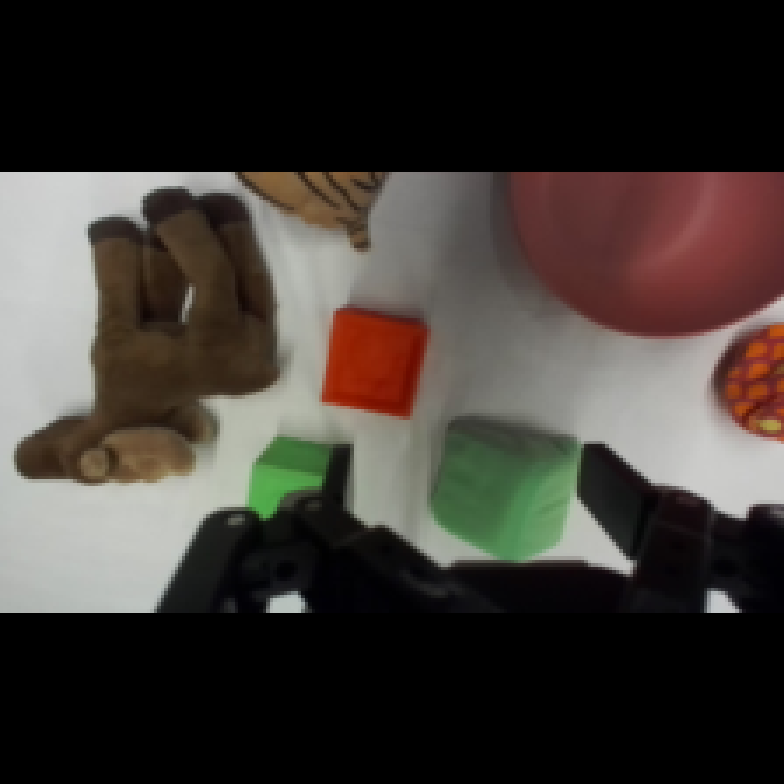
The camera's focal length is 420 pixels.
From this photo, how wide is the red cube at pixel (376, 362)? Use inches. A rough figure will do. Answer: ~2 in.
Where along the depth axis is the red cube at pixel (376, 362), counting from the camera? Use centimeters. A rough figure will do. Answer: ~25 cm.
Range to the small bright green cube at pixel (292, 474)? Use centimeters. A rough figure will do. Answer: ~27 cm.
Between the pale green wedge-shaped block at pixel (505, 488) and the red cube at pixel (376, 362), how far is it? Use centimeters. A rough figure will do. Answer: ~12 cm.
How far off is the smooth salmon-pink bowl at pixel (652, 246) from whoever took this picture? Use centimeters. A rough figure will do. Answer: ~27 cm.
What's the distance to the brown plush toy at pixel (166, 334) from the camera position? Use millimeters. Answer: ~256 mm.
